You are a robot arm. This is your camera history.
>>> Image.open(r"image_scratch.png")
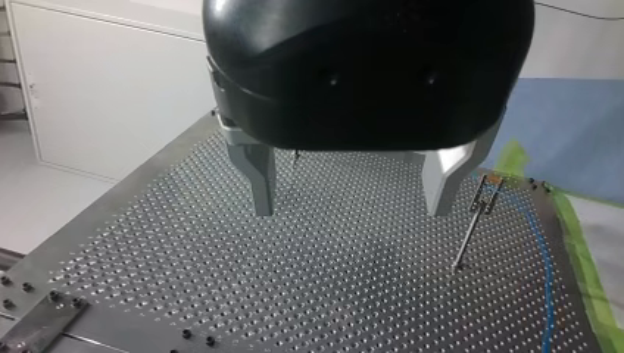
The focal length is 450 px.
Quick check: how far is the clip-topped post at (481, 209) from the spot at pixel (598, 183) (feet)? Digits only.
2.2
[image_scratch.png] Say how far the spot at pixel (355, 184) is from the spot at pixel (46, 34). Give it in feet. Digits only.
4.7
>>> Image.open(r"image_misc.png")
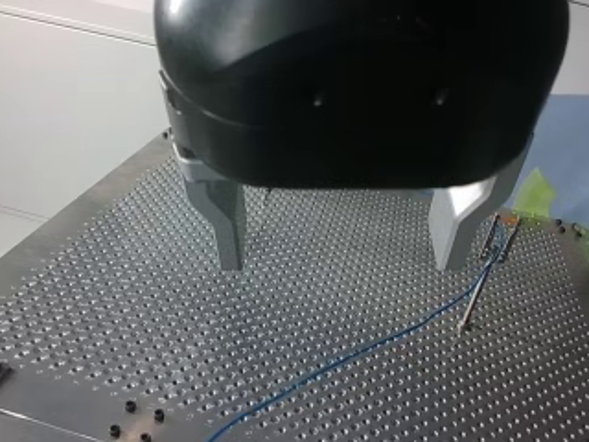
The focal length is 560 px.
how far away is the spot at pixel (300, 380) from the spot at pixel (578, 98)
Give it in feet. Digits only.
3.7
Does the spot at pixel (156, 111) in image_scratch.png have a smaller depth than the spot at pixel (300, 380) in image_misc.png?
no
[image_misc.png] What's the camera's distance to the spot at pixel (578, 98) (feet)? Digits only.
4.5
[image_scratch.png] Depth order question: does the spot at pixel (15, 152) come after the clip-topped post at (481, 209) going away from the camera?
yes
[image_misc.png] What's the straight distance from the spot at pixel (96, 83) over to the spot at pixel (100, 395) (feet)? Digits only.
4.3
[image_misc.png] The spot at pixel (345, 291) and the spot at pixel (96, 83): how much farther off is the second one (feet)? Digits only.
3.0
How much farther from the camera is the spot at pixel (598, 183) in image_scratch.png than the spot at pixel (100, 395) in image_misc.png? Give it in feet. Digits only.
2.0
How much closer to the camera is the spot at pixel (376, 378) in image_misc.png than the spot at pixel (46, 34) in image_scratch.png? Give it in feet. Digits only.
3.4
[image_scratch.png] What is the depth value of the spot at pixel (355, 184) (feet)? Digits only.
3.0
